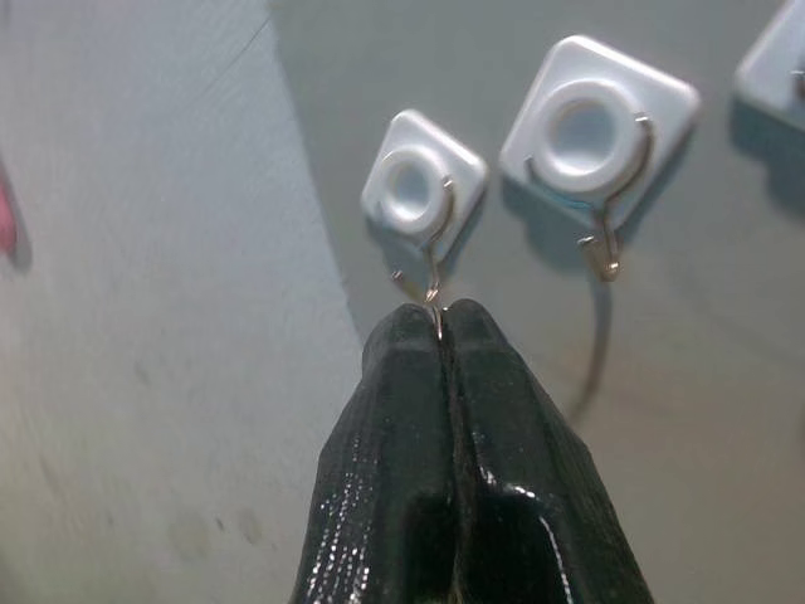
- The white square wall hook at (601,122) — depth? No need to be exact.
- 5 inches
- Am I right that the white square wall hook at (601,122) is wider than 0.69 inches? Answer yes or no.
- Yes
